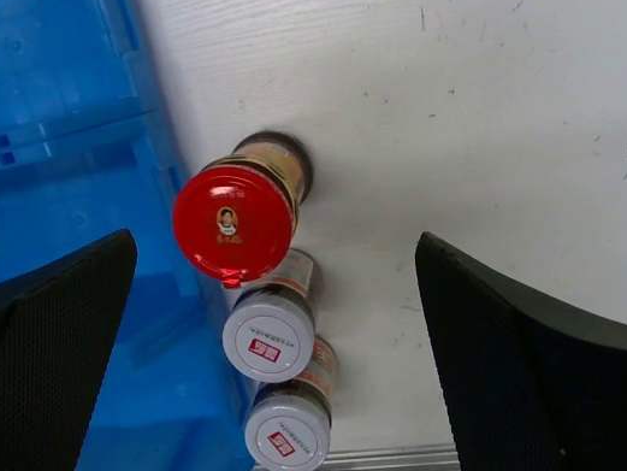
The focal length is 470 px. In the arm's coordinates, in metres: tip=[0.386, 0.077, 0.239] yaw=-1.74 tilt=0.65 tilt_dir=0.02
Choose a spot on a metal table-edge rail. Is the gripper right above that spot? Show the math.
Metal table-edge rail: pixel (442, 453)
Where the gripper would land: (328, 139)
Error right in the image ≈ 0.112 m
Error up in the image ≈ -0.289 m
Image right, in the arm's axes = (cos(yaw), sin(yaw)) = (cos(-1.74), sin(-1.74)) = (-0.168, -0.986)
Image up, in the arm's axes = (-sin(yaw), cos(yaw)) = (0.986, -0.168)
Move = error right · image right + error up · image up = 0.112 · (-0.168, -0.986) + (-0.289) · (0.986, -0.168) = (-0.304, -0.062) m
New position = tip + move = (0.386, 0.077) + (-0.304, -0.062) = (0.082, 0.015) m
Length of the move = √((-0.304)² + (-0.062)²) = 0.310 m
Lined up (within 0.02 m)? 0.310 ≥ 0.02, so no
